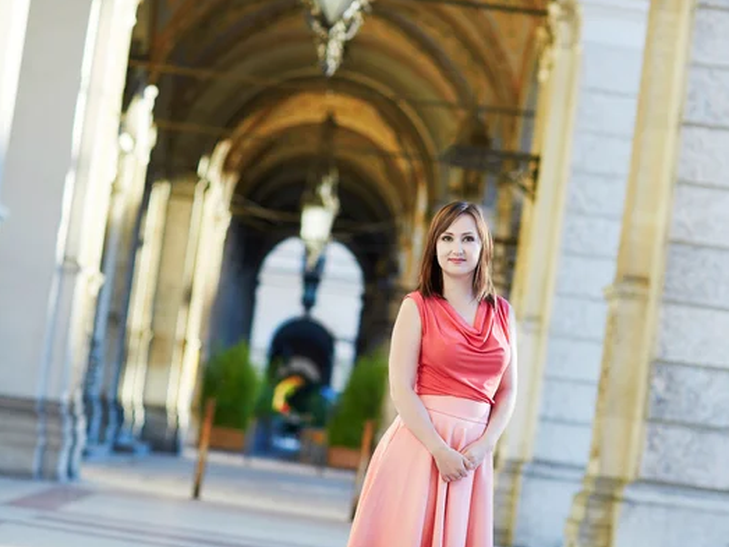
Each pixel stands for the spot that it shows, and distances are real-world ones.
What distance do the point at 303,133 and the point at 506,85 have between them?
52.8 ft

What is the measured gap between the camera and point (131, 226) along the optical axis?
2089cm

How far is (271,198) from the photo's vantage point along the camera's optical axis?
44.1 m

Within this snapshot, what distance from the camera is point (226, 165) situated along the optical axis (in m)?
31.0

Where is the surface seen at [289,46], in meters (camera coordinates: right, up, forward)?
(-1.42, 4.27, 27.08)

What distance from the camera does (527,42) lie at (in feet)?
64.4

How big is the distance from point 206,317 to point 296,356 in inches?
1335

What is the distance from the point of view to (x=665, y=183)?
8318 mm

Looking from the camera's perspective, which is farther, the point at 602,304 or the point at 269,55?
the point at 269,55

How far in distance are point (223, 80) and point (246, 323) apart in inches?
822

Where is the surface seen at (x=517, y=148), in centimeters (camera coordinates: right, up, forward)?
(208, 170, 1950)

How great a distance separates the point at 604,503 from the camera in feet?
27.0

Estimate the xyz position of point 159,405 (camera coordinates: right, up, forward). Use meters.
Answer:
(-3.55, -2.28, 24.90)

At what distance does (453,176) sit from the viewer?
26.1 m

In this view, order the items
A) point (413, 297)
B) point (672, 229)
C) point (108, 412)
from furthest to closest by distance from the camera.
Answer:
point (108, 412)
point (672, 229)
point (413, 297)

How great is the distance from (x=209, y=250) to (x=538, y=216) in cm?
1681

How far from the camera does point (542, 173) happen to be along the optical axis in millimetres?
13748

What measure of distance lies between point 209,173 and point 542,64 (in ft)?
40.9

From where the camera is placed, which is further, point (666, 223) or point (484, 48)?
point (484, 48)

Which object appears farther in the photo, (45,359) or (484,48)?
(484,48)

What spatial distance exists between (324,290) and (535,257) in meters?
44.1

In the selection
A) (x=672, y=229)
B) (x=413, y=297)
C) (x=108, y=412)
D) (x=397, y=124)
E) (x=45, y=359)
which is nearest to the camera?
(x=413, y=297)

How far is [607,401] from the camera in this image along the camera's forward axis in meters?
8.43
